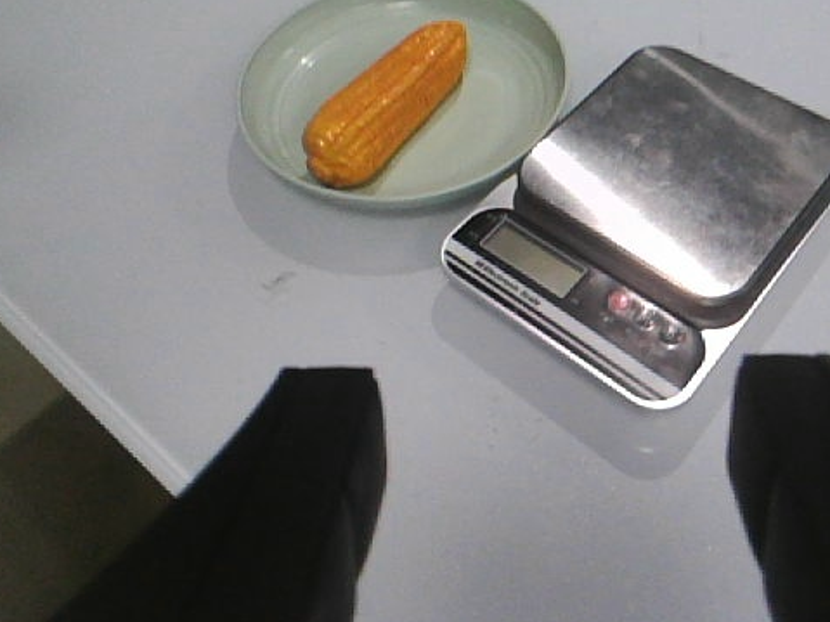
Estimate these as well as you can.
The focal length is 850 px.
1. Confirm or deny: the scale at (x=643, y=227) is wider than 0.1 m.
Yes
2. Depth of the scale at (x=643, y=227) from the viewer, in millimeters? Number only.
419
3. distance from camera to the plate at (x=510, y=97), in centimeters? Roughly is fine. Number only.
53
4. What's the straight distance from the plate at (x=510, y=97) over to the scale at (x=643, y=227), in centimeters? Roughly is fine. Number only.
15
